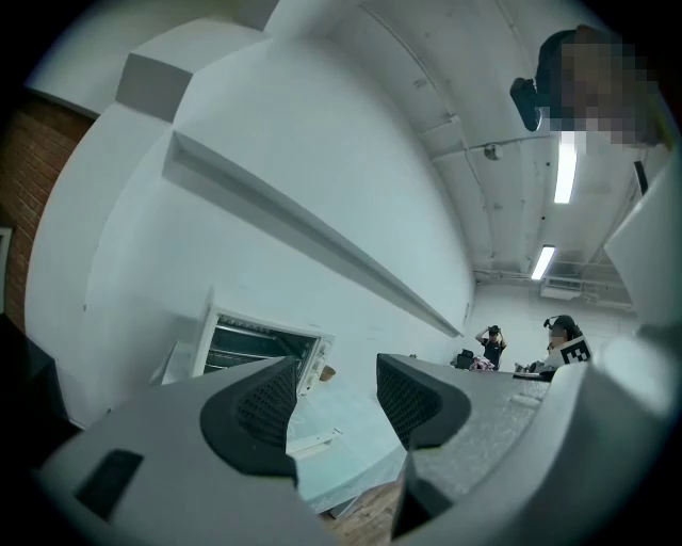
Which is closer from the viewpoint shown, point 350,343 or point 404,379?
point 404,379

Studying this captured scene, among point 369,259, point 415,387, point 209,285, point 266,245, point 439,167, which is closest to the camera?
point 415,387

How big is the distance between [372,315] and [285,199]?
1012 mm

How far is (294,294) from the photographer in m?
0.849

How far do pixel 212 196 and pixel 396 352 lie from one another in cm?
190.3

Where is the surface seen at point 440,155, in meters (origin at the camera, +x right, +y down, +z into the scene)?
(1.185, -1.420, 1.483)

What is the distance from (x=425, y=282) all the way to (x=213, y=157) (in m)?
1.769

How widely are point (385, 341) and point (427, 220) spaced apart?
4.119 ft

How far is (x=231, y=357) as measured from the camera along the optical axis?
1.606 ft

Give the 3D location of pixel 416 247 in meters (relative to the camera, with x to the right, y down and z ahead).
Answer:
(0.649, -0.225, 1.314)

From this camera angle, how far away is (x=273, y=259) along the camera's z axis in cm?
76.9

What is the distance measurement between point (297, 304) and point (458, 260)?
2555 mm

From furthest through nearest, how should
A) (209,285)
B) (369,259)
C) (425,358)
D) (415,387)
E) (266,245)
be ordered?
1. (425,358)
2. (369,259)
3. (266,245)
4. (209,285)
5. (415,387)

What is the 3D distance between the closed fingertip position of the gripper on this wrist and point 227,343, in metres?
0.640

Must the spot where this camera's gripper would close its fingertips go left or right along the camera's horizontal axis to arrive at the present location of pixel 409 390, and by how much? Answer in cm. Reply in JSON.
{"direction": "right", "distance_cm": 2.9}

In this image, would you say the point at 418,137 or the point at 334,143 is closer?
the point at 334,143

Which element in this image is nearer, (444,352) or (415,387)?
(415,387)

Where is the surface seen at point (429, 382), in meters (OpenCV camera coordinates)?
(0.044, 0.053, 0.064)

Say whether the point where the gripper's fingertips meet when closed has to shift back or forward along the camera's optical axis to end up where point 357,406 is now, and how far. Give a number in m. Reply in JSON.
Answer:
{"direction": "forward", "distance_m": 0.445}

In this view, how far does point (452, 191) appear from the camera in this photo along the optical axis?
1.854 meters

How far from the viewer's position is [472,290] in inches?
130.11

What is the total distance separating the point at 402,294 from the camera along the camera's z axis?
4.887 ft

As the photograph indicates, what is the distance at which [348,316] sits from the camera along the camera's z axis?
1.097m

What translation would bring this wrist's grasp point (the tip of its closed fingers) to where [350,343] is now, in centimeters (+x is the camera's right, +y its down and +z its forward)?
(5.5, 46.1, 101.1)

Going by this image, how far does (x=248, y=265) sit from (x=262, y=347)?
380 mm

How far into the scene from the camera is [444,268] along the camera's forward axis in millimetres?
1813

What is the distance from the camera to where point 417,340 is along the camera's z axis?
5.901 ft
